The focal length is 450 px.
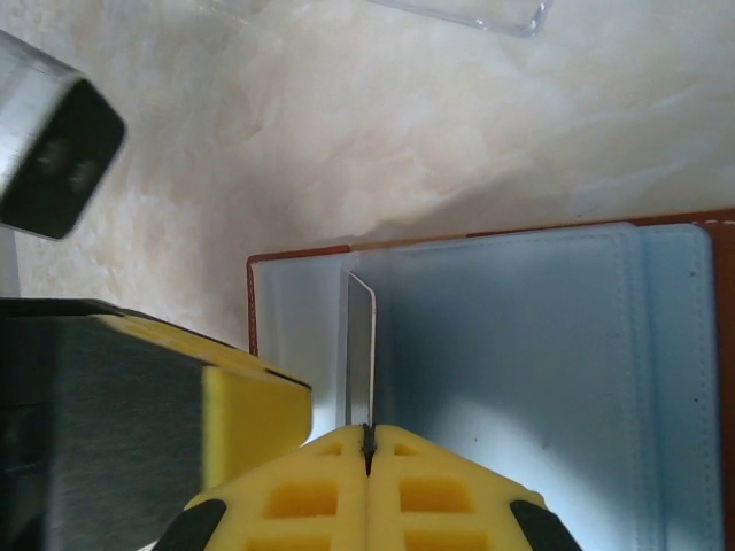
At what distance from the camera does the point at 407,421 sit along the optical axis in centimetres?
12.9

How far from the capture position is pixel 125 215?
0.898ft

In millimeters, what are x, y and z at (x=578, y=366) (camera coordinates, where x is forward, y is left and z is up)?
(92, -43, -18)

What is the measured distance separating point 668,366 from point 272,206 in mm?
136

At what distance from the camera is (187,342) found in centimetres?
12.3

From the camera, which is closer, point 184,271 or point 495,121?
point 495,121

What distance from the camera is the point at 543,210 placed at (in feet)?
0.337

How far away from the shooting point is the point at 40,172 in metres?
0.118

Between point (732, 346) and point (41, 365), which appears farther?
point (41, 365)

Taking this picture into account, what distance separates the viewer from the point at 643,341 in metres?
0.083

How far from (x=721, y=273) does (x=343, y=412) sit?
0.105m

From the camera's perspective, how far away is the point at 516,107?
0.345ft

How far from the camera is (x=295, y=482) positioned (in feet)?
0.231

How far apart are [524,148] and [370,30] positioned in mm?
63

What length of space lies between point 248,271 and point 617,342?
0.460 ft

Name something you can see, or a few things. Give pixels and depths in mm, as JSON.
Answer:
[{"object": "thin card", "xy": [358, 357], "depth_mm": 136}]

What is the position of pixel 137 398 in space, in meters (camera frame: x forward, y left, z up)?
(0.103, 0.053, -0.027)

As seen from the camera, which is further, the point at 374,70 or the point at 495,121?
the point at 374,70
